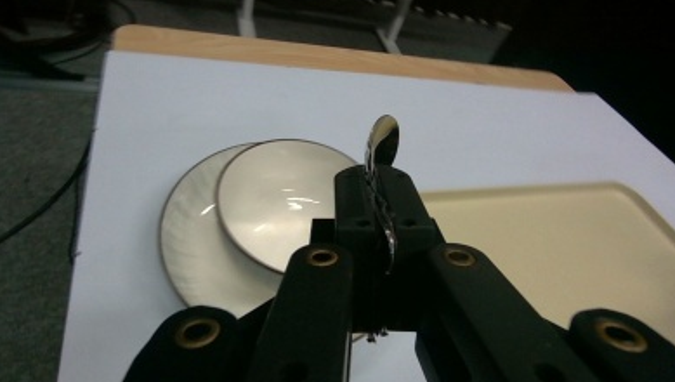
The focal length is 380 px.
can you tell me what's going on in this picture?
a black gripper is holding a shiny metal utensil over a table with a white covering, where round pale dishes and a beige tray are set out.
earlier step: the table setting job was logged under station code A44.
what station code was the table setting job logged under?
A44
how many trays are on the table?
just one
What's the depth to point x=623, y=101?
1.080 metres
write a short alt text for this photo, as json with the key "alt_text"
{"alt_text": "a black robot gripper holding a shiny metal utensil above a white-covered table with round dishes and a beige tray"}
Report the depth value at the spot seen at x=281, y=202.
0.288 metres
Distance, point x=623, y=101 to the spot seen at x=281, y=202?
1.203 metres
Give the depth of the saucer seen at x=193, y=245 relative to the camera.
0.268 metres
